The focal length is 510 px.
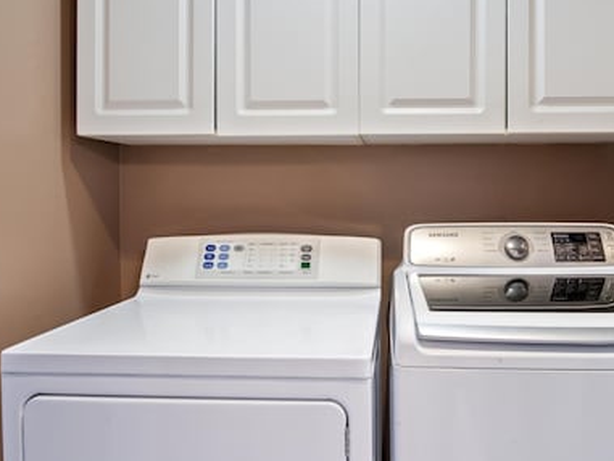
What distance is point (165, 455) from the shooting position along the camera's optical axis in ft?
3.16

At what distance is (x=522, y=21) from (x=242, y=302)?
3.49ft

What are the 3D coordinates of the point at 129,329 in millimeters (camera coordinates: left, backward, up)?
(386, -1193, -217)

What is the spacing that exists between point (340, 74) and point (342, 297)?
63cm

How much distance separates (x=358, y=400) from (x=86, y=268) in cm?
106

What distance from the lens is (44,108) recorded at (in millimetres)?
1405

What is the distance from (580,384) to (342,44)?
98cm

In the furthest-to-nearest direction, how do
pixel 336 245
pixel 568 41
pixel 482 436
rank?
pixel 336 245, pixel 568 41, pixel 482 436

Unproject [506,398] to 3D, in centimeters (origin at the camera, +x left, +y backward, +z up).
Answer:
(-34, -85, -29)

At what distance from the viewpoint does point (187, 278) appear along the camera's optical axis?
62.9 inches

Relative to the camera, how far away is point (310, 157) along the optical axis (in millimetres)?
1709

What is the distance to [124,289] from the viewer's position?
6.06 feet

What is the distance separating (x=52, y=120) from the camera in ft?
4.72

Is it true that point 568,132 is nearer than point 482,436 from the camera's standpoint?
No

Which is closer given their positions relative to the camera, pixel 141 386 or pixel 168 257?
pixel 141 386

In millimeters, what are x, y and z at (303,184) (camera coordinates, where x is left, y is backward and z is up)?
(6, -1718, 156)

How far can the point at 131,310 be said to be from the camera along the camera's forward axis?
4.64 ft

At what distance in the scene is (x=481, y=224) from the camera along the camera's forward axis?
1491mm

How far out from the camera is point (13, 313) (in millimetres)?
1332

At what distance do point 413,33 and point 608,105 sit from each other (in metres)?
0.55

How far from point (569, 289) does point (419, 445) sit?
0.63 m

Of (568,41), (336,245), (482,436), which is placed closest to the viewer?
(482,436)
